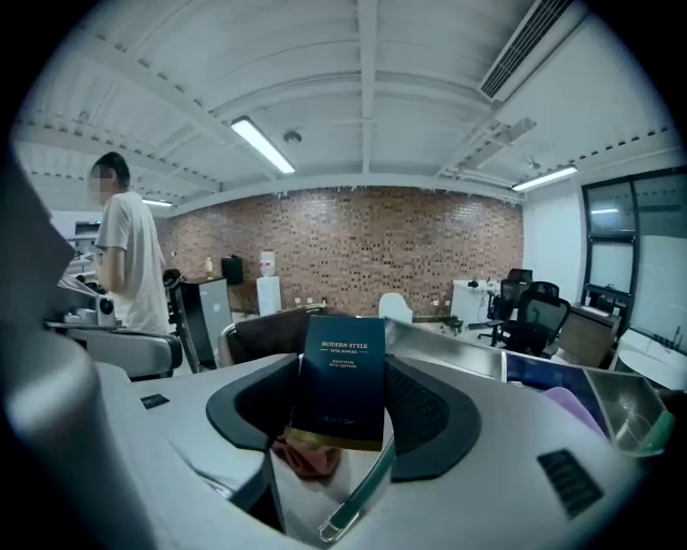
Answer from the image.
Operator: When you look at this photo, can you tell me which of the two, the spot at pixel <288, 182> or the spot at pixel <474, 338>, is positioned farther away from the camera that took it?
Robot: The spot at pixel <288, 182>
Operator: Please report the distance between the lens and the spot at pixel <388, 163>. (Unit: metres)
Robot: 3.00 meters
Operator: please estimate depth for the spot at pixel <196, 181>
(Unit: metres)
Robot: 2.91 meters
Operator: how far between the spot at pixel <288, 182> and the spot at pixel <417, 246>
(Unit: metres)
Robot: 3.28 meters
Operator: How far away does the spot at pixel <417, 246> sit from the point where this was shot in metres?
Robot: 3.23 meters
